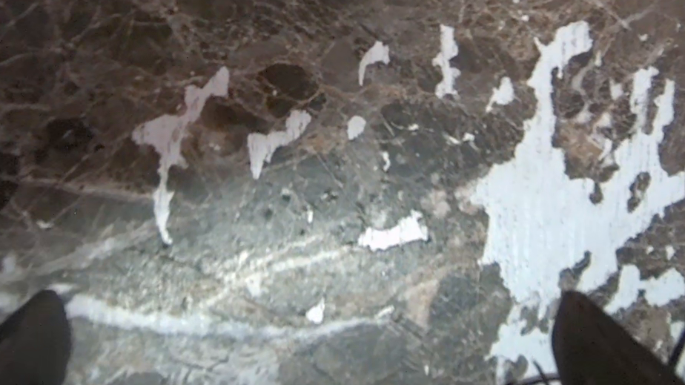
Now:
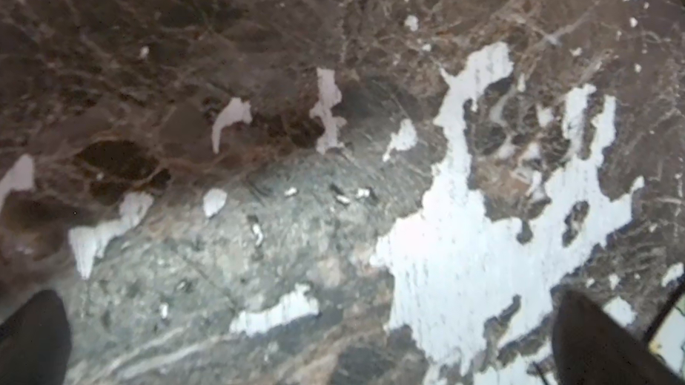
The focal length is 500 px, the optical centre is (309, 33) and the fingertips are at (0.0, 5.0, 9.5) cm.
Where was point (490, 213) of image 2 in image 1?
[568, 171]
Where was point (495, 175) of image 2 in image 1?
[574, 137]
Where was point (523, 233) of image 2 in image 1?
[594, 194]
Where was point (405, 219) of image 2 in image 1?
[500, 165]
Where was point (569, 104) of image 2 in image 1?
[636, 83]
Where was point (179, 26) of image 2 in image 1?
out of view
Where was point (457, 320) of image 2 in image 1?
[537, 265]
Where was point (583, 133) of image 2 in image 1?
[646, 110]
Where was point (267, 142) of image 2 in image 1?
[399, 82]
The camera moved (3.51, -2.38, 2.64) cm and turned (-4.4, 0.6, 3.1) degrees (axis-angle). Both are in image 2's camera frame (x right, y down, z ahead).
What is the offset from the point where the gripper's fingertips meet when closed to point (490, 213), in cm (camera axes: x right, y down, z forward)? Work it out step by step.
In image 1: (568, 171)
Lens distortion: small
With the camera's turn undone = (568, 171) rotated by (4.4, -0.6, -3.1) degrees = (563, 116)
Disparity in y = 116 - 213 = -97 px
Pixels from centre = 116 - 33 = 83 px
Depth = (focal length * move down - pixels from centre * move ahead) / disparity = (500 * (-2.38) - 83 * 2.64) / (-97) = (-1190 - 219.12) / (-97) = -1409.12 / (-97) = 14.5 cm
Right of the camera ≈ 5.3 cm
Down from the camera ≈ 4.9 cm
From the fingertips = (right, down, depth) - fingertips = (5.3, 4.9, 14.5) - (0.0, 5.0, 9.5) = (5.3, -0.1, 5.0) cm
Is that point where the fingertips would close? no
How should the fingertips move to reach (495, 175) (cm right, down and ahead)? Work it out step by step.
In image 1: (574, 137)
Lens distortion: small
With the camera's turn undone = (574, 137) rotated by (4.4, -0.6, -3.1) degrees = (568, 83)
Disparity in y = 83 - 175 = -92 px
Pixels from centre = 83 - 33 = 50 px
Depth = (focal length * move down - pixels from centre * move ahead) / disparity = (500 * (-2.38) - 50 * 2.64) / (-92) = (-1190 - 132) / (-92) = -1322 / (-92) = 14.4 cm
Right of the camera ≈ 5.4 cm
Down from the camera ≈ 3.8 cm
From the fingertips = (right, down, depth) - fingertips = (5.4, 3.8, 14.4) - (0.0, 5.0, 9.5) = (5.4, -1.2, 4.9) cm
Is that point where the fingertips would close? no
